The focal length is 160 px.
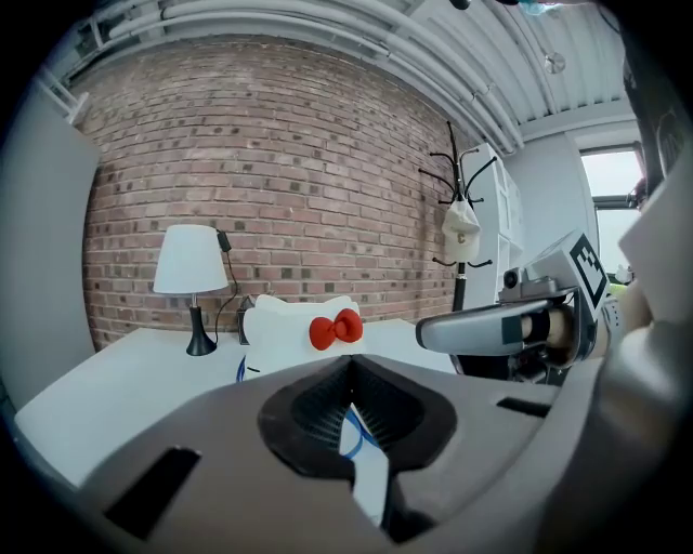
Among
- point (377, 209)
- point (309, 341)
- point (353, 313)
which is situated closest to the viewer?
point (309, 341)

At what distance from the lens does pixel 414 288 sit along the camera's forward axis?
0.921 metres

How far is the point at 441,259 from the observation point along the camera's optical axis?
101.0 cm

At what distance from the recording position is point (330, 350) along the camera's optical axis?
284 mm

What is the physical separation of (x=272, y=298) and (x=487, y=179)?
1.365 metres

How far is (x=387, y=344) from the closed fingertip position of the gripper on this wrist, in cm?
50.9

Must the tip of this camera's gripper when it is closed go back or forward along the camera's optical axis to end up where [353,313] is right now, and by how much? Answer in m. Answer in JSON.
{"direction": "forward", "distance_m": 0.183}

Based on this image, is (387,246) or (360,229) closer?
(360,229)

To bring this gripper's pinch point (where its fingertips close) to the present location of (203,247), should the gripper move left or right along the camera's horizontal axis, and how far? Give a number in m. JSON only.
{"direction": "left", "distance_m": 0.389}

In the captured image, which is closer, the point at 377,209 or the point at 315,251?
the point at 315,251

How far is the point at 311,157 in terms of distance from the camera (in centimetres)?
61.3

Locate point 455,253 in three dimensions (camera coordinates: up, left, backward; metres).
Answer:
(0.105, -0.488, -0.666)

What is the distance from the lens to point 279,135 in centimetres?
54.4

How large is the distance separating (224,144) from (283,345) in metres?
0.787

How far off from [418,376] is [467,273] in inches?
47.99

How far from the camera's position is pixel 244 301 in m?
0.487

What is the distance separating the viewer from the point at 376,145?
736 mm

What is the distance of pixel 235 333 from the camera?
0.535 meters

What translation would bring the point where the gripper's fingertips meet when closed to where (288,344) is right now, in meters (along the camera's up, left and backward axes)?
(-0.063, 0.110, -0.148)

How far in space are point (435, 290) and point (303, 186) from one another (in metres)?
0.983

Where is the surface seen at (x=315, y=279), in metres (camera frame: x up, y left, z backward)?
(-0.013, 0.137, -0.676)

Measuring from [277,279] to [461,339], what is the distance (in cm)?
62.7

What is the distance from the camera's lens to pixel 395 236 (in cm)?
83.1

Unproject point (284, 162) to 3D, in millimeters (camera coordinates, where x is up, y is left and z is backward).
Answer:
(471, 264, -571)

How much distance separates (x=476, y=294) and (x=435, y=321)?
3.752 feet

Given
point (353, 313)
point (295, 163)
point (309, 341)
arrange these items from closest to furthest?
point (309, 341) < point (353, 313) < point (295, 163)

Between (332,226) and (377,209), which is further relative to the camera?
(377,209)
